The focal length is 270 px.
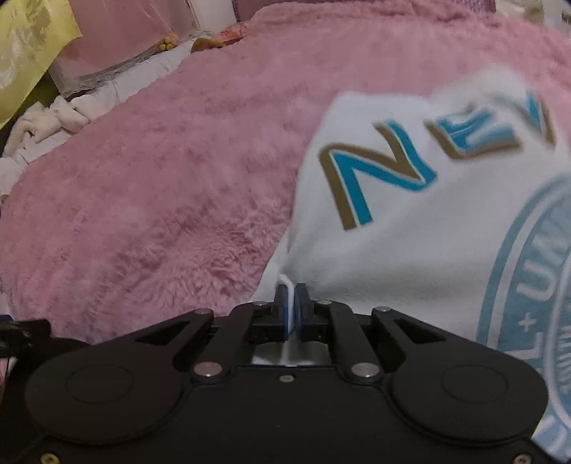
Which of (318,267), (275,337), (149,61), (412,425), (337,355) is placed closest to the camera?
(412,425)

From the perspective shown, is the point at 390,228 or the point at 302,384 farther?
the point at 390,228

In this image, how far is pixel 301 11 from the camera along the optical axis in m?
1.154

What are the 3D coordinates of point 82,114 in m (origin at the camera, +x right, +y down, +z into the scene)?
(-0.900, -0.529, 0.823)

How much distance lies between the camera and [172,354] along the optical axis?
0.060 metres

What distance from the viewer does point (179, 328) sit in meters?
0.082

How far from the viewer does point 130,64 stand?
107.6 centimetres

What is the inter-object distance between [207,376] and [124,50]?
5.520 feet

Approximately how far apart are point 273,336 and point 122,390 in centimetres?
5.9

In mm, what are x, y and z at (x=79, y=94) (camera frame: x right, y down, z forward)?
(-1024, -693, 870)

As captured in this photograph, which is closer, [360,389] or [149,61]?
[360,389]

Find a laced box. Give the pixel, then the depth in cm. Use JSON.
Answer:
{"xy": [118, 43], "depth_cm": 95.1}

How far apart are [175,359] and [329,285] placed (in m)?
0.089

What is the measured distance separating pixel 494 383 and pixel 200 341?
85 millimetres

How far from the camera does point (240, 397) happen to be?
4.9 centimetres

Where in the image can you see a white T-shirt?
(421, 228)

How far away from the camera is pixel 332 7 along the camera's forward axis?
1.109m

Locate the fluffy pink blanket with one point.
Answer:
(150, 199)

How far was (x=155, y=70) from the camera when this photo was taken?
1160 mm

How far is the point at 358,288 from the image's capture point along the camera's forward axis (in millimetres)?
129
